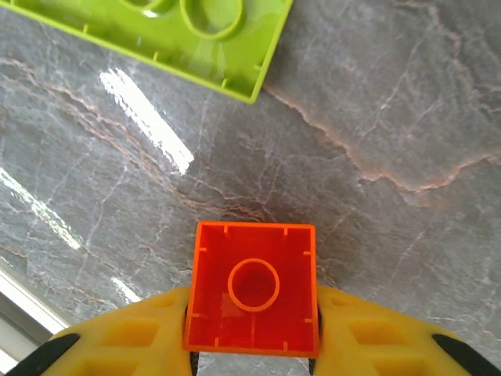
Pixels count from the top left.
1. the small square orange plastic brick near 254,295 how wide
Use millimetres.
32 millimetres
